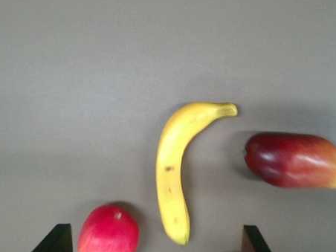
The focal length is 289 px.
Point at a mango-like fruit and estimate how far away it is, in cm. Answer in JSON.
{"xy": [296, 160], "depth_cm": 31.6}
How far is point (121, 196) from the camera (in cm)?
39.6
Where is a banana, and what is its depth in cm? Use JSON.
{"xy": [177, 172], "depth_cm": 35.2}
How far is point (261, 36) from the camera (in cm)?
36.1
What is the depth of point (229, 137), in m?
0.375
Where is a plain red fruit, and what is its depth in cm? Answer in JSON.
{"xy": [107, 238], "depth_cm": 33.9}
